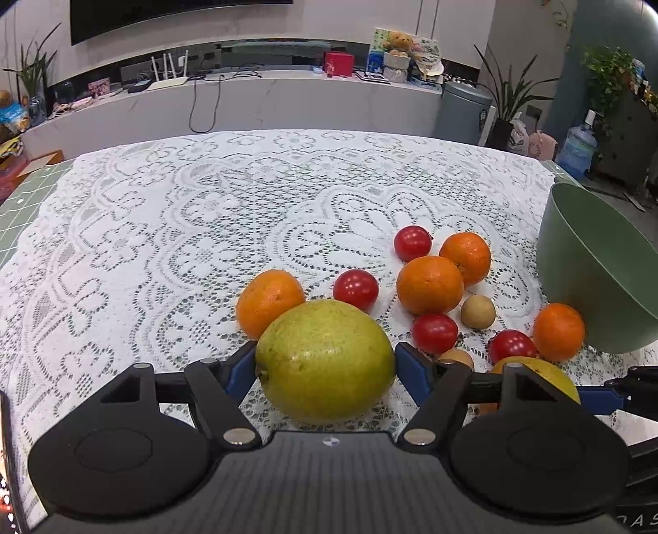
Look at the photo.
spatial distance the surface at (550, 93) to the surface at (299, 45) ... 1827mm
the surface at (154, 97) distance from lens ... 1093mm
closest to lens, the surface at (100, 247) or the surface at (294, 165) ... The surface at (100, 247)
